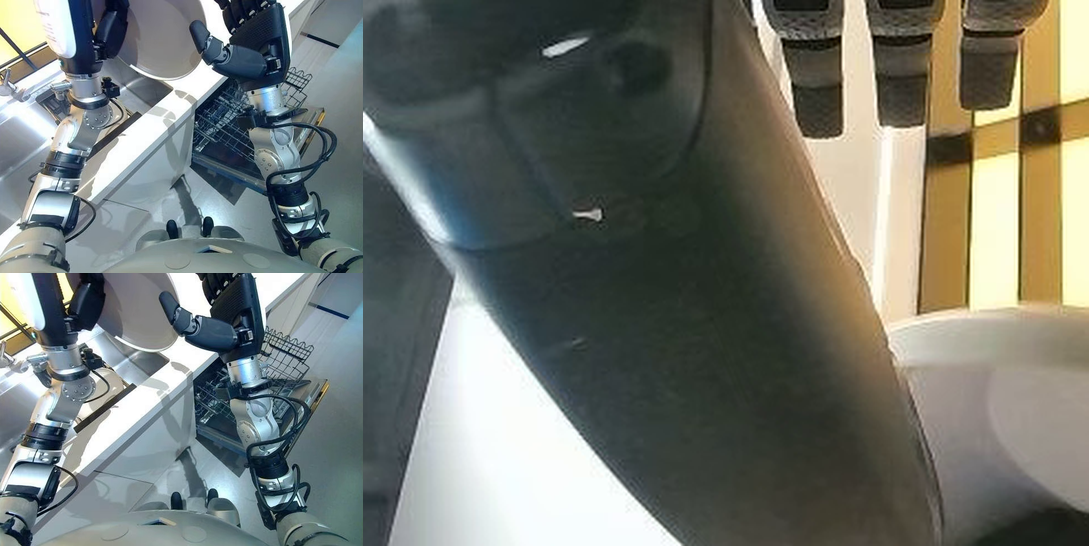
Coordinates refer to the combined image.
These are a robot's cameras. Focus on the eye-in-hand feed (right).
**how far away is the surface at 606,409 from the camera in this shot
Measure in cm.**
7.0 cm

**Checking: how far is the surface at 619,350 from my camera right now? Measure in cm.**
6.5 cm

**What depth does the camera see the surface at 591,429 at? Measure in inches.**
2.9 in

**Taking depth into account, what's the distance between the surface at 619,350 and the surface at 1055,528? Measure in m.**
0.197 m

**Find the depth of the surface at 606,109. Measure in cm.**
5.3 cm

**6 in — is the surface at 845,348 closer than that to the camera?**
yes

